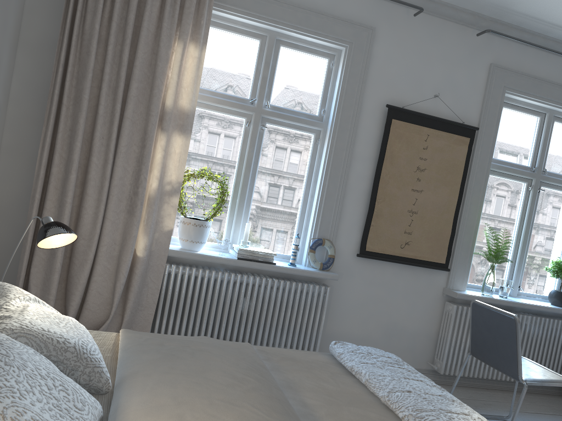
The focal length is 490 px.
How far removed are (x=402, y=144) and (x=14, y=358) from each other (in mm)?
3065

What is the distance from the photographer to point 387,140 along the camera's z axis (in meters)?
3.56

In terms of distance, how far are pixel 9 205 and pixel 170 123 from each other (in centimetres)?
113

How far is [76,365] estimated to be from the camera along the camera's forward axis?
137 cm

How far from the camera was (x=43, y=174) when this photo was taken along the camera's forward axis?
278 cm

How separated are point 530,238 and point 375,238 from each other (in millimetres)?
1525

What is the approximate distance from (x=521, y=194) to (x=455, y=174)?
0.78 meters

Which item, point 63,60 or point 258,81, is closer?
point 63,60

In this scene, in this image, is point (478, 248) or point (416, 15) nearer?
point (416, 15)

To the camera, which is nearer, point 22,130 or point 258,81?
point 22,130

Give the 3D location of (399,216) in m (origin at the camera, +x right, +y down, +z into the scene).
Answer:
(0.88, -0.02, 3.64)

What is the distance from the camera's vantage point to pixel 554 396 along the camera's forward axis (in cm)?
408

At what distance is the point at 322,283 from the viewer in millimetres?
3542

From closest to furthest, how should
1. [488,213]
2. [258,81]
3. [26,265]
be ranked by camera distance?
[26,265] < [258,81] < [488,213]

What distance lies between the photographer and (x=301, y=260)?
3.59 m

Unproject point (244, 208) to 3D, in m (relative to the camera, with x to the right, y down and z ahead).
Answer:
(-0.26, -0.08, 3.46)

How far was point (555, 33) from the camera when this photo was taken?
12.1 ft

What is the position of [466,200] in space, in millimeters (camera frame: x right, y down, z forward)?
(1443, -149, 3791)

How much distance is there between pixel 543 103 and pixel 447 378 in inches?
92.1

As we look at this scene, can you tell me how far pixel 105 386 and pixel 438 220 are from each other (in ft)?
9.61

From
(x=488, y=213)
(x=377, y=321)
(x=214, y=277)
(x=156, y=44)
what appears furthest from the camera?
(x=488, y=213)

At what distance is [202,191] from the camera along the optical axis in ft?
10.9

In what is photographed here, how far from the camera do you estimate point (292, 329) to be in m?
3.38
